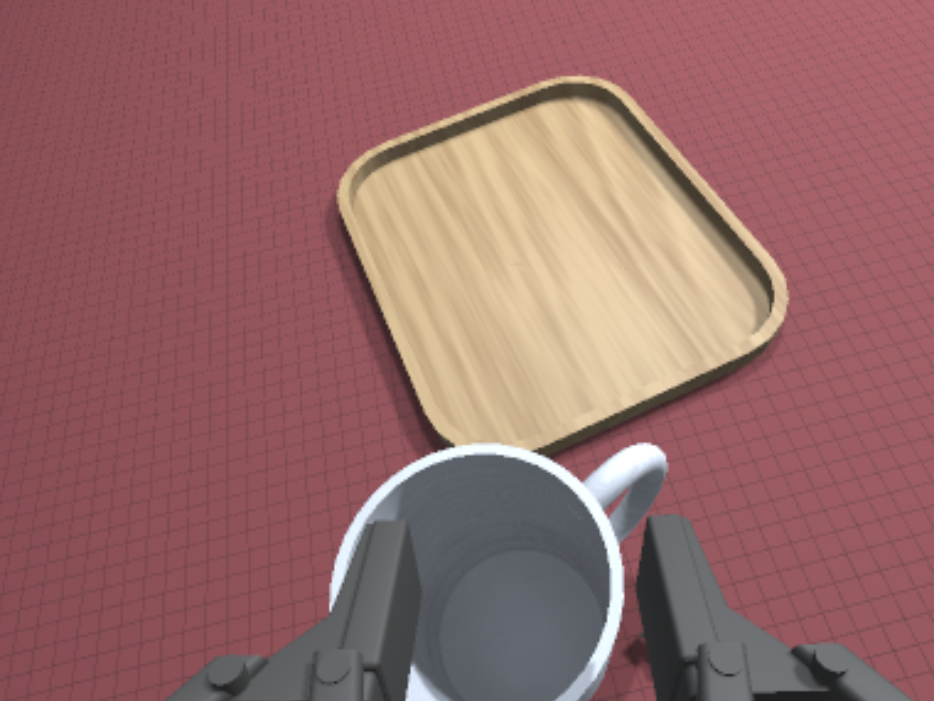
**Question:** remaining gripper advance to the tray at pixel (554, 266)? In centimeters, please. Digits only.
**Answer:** 22.8

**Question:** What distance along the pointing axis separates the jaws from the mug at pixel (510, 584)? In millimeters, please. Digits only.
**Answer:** 77

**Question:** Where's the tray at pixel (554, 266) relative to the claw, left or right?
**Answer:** right

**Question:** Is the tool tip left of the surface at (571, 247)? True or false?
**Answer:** true

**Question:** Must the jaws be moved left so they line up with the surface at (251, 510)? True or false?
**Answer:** true

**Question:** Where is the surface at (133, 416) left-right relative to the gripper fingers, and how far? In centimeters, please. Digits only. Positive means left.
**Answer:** 20.2

